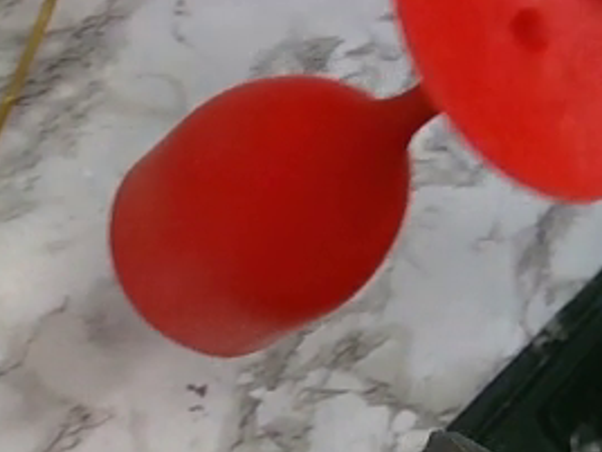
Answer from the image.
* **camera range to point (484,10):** 18.1 cm
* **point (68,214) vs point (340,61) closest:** Point (68,214)
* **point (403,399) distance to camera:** 45.3 cm
